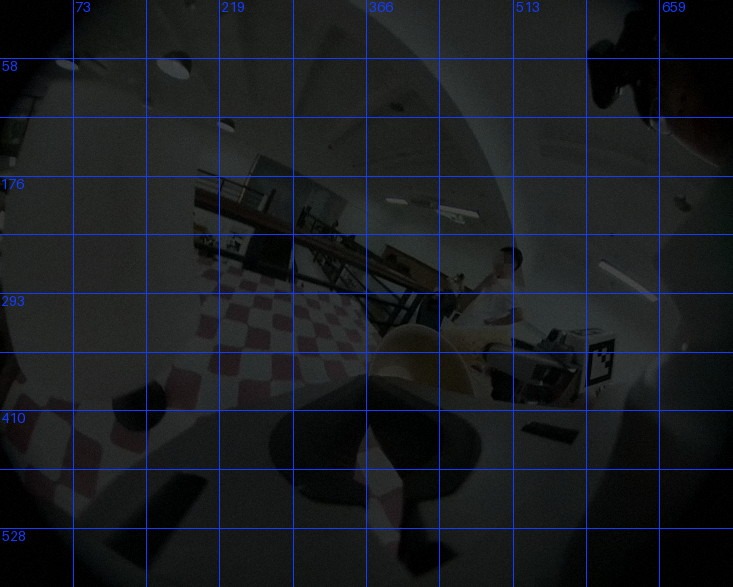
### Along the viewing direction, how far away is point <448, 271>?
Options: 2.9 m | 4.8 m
4.8 m

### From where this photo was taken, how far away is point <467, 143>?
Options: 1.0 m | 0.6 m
1.0 m

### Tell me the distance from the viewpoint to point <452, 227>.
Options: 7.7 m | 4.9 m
4.9 m

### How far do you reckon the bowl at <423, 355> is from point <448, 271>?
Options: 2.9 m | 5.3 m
5.3 m

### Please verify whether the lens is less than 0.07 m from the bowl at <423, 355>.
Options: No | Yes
No

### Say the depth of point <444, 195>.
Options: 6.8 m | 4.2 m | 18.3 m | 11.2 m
4.2 m

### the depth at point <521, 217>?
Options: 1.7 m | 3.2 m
1.7 m

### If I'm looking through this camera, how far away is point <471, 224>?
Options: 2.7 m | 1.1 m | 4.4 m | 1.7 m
4.4 m

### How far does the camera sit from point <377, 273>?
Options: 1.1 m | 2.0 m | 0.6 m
1.1 m

